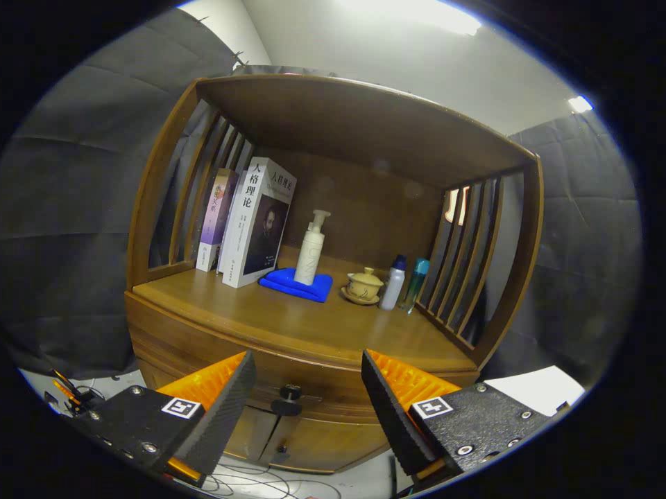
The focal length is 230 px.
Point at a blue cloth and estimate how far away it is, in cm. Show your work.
Position in the image: (278, 281)
Edge pixels: (265, 275), (330, 290)
Span in the image = √((330 − 265)² + (290 − 275)²) = 67 px
Physical span ≈ 13.5 cm
Distance from the camera = focal length × physical span ÷ span in the image = 230 × 13.5 ÷ 67 = 46.3 cm
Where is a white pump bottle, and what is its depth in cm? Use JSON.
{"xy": [312, 243], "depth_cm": 46.7}
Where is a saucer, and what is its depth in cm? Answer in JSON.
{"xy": [355, 300], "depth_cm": 45.5}
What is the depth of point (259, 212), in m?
0.383
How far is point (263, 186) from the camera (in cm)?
36.5
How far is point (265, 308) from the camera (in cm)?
33.9
